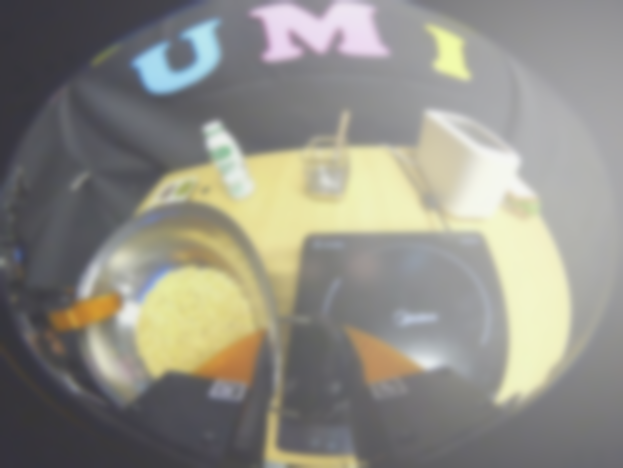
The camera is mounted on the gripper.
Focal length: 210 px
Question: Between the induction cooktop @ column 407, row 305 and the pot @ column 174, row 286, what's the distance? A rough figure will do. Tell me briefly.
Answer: approx 0.27 m

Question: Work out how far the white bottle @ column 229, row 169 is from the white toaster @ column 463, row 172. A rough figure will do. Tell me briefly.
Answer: Approximately 0.43 m.

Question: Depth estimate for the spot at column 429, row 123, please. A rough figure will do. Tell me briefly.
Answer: It's 0.31 m away.

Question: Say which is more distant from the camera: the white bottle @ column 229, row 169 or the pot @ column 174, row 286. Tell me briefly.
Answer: The white bottle is more distant.

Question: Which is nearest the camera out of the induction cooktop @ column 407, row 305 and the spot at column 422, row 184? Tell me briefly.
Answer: The induction cooktop @ column 407, row 305 is nearer.

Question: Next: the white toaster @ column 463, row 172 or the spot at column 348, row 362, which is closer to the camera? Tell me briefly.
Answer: The spot at column 348, row 362 is in front.

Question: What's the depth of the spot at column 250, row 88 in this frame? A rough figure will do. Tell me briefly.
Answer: It's about 0.47 m away.

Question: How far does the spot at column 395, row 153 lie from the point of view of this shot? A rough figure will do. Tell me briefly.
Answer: It's roughly 0.48 m from the lens.

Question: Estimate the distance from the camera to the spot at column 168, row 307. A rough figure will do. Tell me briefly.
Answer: I'd say 0.18 m.

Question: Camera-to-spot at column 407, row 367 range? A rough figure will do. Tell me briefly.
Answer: I'd estimate 0.07 m.

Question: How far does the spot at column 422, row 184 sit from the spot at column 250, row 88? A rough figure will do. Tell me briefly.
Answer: Looks like 0.58 m.

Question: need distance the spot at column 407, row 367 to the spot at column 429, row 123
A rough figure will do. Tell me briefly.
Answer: Somewhere around 0.44 m.

